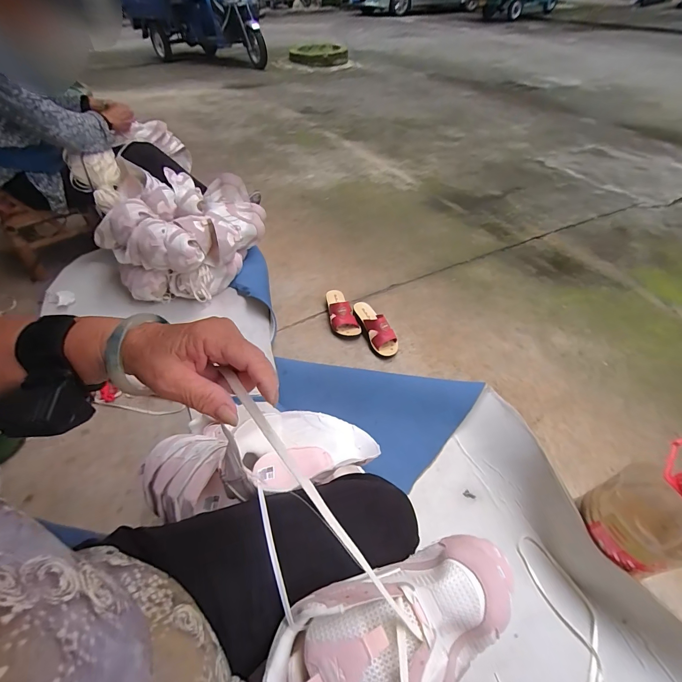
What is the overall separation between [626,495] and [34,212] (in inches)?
68.43

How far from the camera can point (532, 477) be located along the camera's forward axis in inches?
30.24

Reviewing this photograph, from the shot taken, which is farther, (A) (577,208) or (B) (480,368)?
(A) (577,208)

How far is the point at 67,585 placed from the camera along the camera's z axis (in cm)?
19.4

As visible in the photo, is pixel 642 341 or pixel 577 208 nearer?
pixel 642 341

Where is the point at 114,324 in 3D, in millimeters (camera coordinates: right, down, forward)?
(-176, -13, 267)

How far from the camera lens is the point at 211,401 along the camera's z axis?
0.244 metres

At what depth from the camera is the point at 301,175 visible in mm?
1956

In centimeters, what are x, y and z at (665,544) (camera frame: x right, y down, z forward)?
(49.0, 30.7, 51.9)

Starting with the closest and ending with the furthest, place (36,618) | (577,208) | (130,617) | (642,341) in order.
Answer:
1. (36,618)
2. (130,617)
3. (642,341)
4. (577,208)

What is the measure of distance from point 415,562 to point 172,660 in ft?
0.762

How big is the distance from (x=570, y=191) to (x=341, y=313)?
1744mm

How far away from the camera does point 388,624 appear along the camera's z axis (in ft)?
0.996

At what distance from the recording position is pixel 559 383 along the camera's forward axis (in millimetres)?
1016

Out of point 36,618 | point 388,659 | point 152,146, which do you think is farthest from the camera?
point 152,146

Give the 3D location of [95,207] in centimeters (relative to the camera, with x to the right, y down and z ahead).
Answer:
(-86.5, -46.9, 121.1)

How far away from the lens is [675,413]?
95.3 cm

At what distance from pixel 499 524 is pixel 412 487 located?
0.195m

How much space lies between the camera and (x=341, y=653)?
29.4 centimetres

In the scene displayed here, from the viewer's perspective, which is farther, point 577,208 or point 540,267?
point 577,208

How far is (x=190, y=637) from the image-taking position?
273 mm

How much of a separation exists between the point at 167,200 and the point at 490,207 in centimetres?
151.9

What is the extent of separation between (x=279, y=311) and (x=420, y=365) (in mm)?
522
